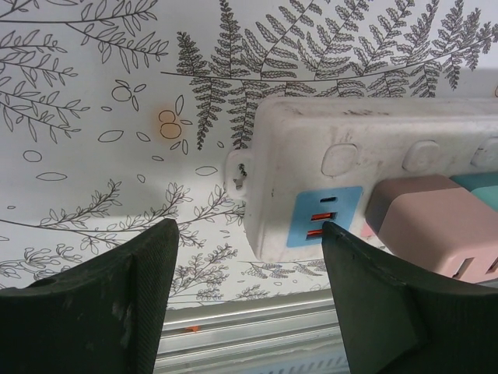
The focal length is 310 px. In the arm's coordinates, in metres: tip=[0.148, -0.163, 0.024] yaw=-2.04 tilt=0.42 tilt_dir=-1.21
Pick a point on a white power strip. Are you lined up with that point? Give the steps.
White power strip: at (320, 153)
Where the gripper would land: (248, 226)
Error right in the picture: about 0.026 m
Error up in the picture: about 0.041 m
Picture right, in the arm's axes = (cos(yaw), sin(yaw)) = (cos(-2.04), sin(-2.04)) = (-0.452, -0.892)
Picture up, in the arm's axes = (-sin(yaw), cos(yaw)) = (0.892, -0.452)
Move = error right * picture right + error up * picture up = 0.026 * (-0.452, -0.892) + 0.041 * (0.892, -0.452) = (0.025, -0.042) m
New position = tip + move = (0.148, -0.163) + (0.025, -0.042) = (0.173, -0.205) m
Length of the move = sqrt(0.025^2 + (-0.042)^2) = 0.049 m
Lined up (within 0.02 m)? 0.049 >= 0.02, so no
